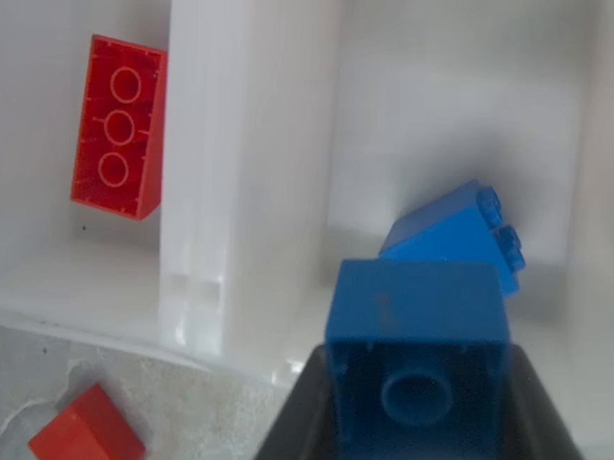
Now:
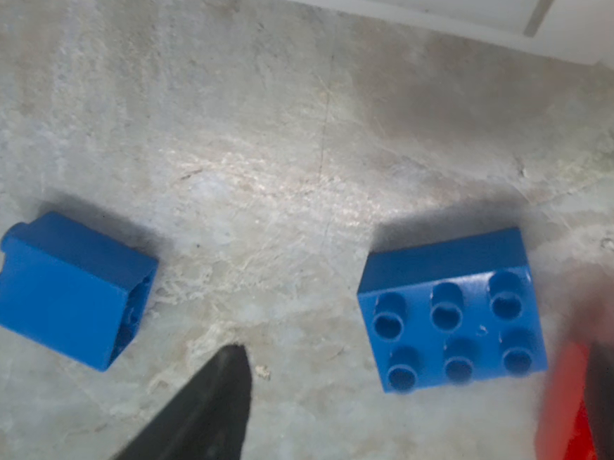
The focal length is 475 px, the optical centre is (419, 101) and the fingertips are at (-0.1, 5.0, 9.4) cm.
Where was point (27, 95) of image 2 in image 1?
[218, 420]
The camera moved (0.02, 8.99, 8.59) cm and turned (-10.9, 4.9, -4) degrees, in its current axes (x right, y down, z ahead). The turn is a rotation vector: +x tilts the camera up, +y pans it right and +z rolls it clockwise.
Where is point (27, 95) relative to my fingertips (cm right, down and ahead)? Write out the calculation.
Match in image 1: (218, 420)
Lens distortion: small, but non-square pixels can throw off triangulation
Depth ≈ 14.5 cm
Right of the camera = (x - centre x) · depth / focal length = (27 - 419) · 14.5 / 475 = -12.0 cm
Down from the camera = (y - centre y) · depth / focal length = (95 - 101) · 14.5 / 475 = -0.2 cm
Offset = (right, down, depth) - fingertips = (-12.0, -0.2, 14.5) - (-0.1, 5.0, 9.4) = (-11.9, -5.2, 5.1) cm
Is that point where the fingertips would close? no
